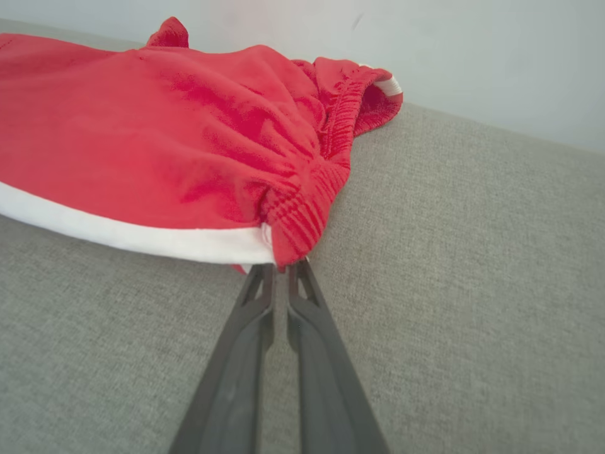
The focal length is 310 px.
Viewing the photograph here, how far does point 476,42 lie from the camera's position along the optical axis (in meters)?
0.31

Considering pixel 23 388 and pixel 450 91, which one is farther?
pixel 450 91

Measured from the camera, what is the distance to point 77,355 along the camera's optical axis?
0.353 feet

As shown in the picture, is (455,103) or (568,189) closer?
(568,189)

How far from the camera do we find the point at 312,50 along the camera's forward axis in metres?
0.38

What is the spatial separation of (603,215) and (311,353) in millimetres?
210

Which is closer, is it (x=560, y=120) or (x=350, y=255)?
(x=350, y=255)

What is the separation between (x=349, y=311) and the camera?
0.418 ft

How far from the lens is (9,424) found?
94 mm

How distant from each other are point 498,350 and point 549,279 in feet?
0.17

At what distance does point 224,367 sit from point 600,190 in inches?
9.84

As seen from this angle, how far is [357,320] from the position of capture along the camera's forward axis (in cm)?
12.6

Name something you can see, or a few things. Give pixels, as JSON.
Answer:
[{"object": "gathered red waistband", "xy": [305, 207]}, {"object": "garment", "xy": [126, 139]}]

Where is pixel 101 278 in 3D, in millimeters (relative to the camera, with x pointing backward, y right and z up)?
(-124, -84, -21)

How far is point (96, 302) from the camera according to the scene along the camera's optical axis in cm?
11.9

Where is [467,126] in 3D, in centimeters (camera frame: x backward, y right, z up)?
(-22.4, 11.7, 7.2)

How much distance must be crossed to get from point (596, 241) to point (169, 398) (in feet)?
0.72

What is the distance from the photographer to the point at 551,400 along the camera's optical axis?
0.12 m
